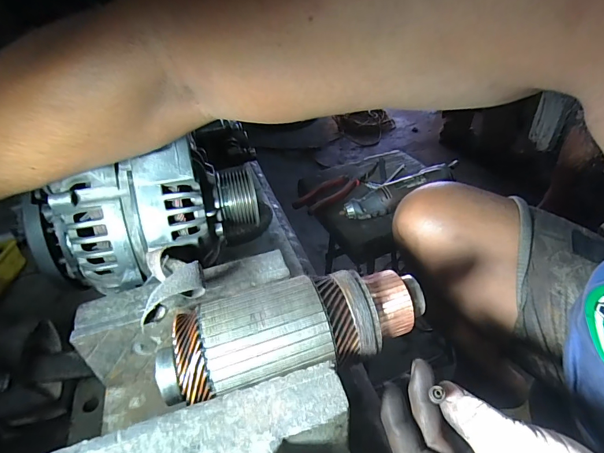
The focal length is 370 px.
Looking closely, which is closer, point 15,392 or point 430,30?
point 430,30

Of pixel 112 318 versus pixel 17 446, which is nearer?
pixel 112 318

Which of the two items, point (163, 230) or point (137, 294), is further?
point (163, 230)

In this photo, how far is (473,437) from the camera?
0.217 meters

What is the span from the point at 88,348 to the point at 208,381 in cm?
9.8

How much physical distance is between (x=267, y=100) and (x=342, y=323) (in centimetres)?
13.9

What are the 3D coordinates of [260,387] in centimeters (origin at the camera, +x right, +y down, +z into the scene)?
(-2.2, 8.8, 20.3)

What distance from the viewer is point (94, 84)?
0.215 meters

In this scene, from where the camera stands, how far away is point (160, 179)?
0.312 meters

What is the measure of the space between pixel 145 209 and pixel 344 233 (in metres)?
0.330

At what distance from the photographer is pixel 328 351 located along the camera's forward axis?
0.726ft

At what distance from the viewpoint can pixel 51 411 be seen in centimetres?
30.3

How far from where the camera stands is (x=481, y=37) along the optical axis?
134 millimetres

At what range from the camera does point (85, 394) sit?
0.300 m

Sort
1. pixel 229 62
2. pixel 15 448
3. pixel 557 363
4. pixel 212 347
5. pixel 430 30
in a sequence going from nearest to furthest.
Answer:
pixel 430 30, pixel 229 62, pixel 212 347, pixel 15 448, pixel 557 363

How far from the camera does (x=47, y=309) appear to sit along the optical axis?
1.300 feet

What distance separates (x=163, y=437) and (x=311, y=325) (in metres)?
0.091

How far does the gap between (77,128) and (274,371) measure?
18.6 centimetres

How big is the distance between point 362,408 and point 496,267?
0.245 metres

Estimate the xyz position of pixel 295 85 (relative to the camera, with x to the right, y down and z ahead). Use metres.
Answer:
(-0.003, -0.072, 0.188)

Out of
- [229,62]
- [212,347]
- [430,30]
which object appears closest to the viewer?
[430,30]

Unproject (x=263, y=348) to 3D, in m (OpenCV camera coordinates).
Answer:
(-0.021, 0.070, 0.215)

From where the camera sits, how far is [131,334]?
0.849 feet
